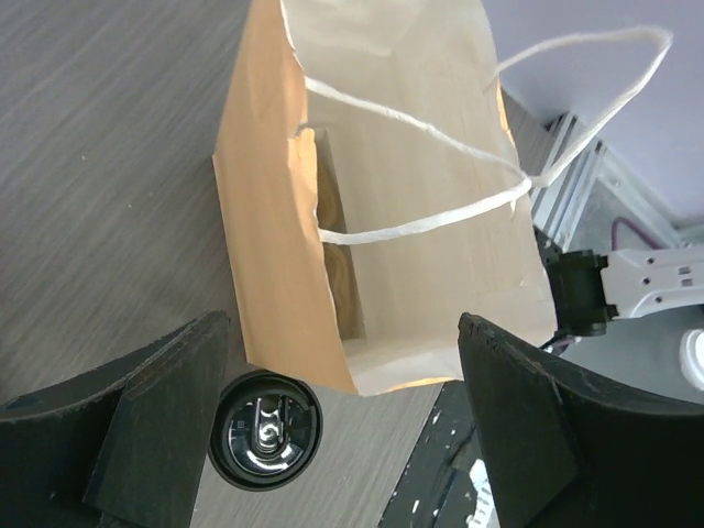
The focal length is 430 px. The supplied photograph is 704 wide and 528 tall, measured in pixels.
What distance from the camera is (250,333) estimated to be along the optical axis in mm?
381

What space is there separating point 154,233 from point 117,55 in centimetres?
17.8

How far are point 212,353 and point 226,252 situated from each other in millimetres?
311

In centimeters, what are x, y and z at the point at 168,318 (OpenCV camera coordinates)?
(-17.0, 4.8, 39.6)

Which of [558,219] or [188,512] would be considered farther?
[558,219]

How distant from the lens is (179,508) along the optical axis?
0.342ft

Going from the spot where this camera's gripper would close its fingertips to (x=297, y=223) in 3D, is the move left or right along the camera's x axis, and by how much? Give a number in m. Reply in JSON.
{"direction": "left", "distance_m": 0.022}

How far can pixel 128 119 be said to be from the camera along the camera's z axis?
0.41m

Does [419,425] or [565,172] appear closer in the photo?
[419,425]

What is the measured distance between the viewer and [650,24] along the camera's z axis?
1.653ft

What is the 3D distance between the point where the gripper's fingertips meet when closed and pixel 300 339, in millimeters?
85

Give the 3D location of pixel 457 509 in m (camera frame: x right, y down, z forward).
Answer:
(0.116, 0.271, 0.477)

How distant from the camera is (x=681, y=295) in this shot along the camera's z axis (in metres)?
0.37

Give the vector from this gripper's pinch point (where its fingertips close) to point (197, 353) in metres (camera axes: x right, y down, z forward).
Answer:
(-0.039, 0.005, -0.033)

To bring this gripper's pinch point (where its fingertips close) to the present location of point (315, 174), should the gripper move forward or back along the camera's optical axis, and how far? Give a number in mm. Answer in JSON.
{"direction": "forward", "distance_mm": 43}

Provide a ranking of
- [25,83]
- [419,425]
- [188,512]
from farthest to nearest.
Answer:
[419,425] > [25,83] > [188,512]

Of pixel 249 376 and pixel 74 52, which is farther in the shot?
pixel 74 52

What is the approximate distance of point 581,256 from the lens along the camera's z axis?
0.43 m

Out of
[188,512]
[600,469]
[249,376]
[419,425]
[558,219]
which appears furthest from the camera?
[558,219]

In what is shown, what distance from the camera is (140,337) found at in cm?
38.5

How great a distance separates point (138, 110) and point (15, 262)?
174 millimetres

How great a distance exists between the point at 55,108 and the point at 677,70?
69.1 cm

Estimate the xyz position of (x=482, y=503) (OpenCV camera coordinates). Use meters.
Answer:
(0.148, 0.272, 0.491)

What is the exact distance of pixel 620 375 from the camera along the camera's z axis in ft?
2.01

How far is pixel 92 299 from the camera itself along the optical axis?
1.230 feet

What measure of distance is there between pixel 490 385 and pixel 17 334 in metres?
0.39

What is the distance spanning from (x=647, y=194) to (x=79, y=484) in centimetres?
82.0
